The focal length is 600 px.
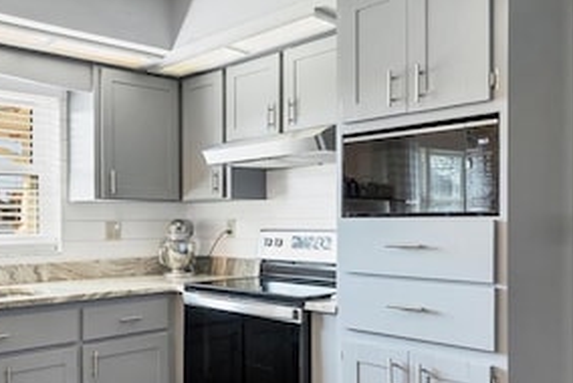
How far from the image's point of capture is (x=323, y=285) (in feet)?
10.2

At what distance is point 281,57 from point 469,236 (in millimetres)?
1413

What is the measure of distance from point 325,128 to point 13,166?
5.65 feet

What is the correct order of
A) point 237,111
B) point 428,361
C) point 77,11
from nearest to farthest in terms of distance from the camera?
point 428,361 < point 77,11 < point 237,111

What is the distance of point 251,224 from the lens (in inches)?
139

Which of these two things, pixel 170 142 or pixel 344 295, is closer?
pixel 344 295

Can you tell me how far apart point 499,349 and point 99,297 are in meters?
1.67

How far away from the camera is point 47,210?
3.33 meters

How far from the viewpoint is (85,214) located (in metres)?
3.42

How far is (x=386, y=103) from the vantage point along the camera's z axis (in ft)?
7.83

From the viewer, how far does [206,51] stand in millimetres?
3128

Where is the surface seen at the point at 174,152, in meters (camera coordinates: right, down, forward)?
(-0.68, -0.23, 3.57)

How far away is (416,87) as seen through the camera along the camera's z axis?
2.32 m

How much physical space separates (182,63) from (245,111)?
449 mm

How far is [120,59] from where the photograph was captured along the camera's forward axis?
3248 mm

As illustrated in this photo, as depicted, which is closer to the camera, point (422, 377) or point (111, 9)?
point (422, 377)

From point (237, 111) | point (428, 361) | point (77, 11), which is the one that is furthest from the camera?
point (237, 111)

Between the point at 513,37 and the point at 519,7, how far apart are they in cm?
11

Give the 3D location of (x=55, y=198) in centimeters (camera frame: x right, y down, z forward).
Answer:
(-134, 3, 332)

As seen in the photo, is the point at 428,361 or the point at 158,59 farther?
the point at 158,59

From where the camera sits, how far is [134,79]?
3.43 m

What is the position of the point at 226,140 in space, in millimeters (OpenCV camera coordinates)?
(-344, -279, 3355)

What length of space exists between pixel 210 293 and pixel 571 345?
4.83 feet
